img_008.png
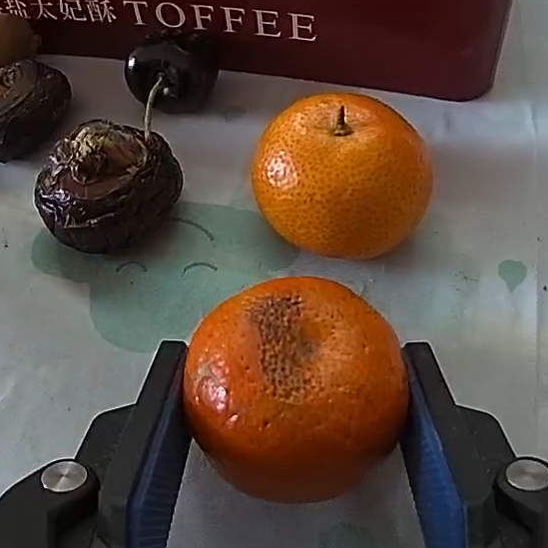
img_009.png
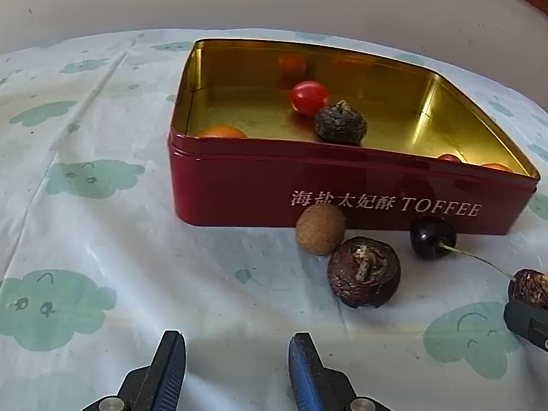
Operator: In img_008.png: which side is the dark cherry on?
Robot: Left
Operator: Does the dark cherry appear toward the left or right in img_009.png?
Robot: Right
